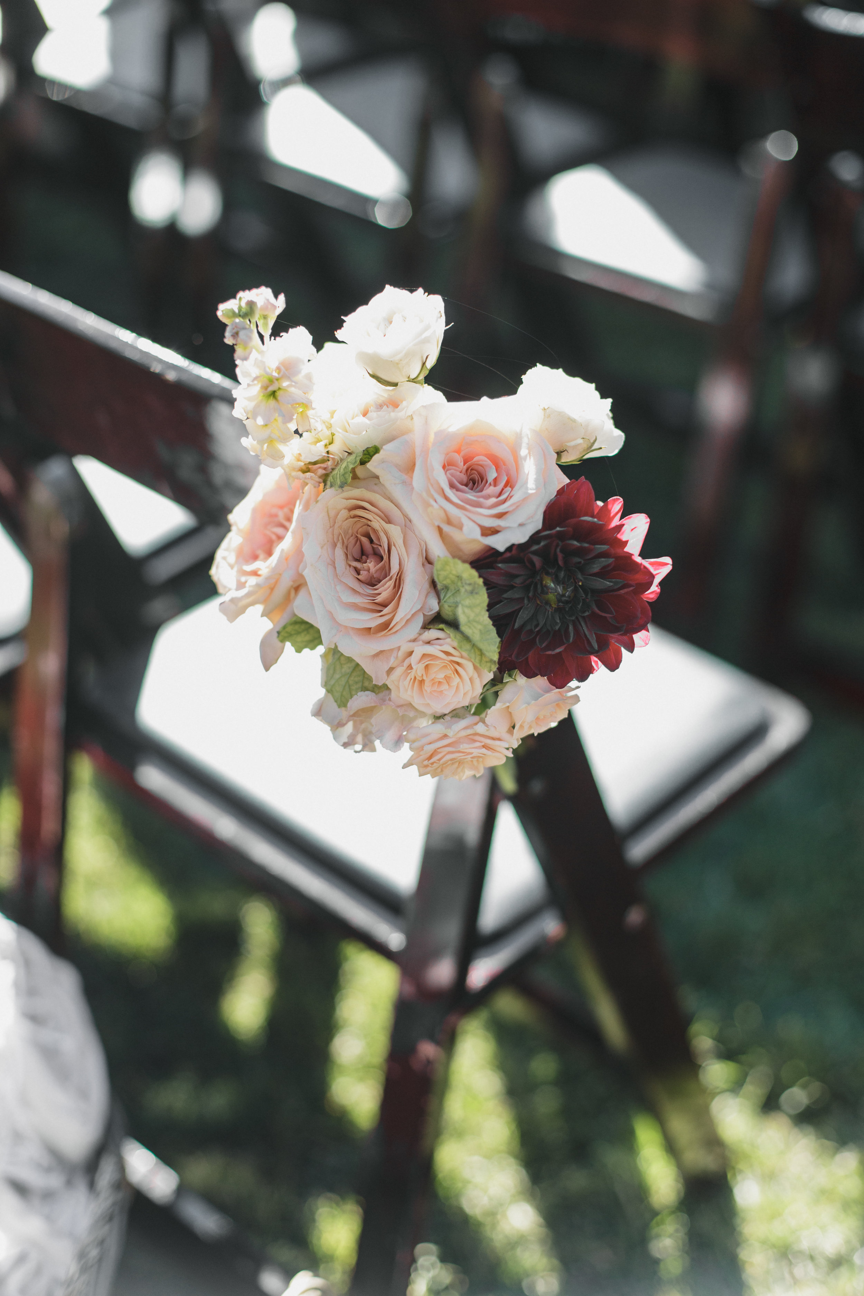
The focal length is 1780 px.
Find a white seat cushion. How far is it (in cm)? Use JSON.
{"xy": [395, 801], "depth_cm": 133.7}
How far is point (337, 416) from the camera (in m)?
0.914
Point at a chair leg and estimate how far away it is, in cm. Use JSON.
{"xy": [44, 714], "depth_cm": 136.5}
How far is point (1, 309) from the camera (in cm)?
112.3
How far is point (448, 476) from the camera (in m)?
0.895
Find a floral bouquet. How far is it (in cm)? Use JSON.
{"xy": [425, 537], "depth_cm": 90.1}
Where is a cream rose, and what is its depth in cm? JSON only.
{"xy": [363, 574], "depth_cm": 90.4}
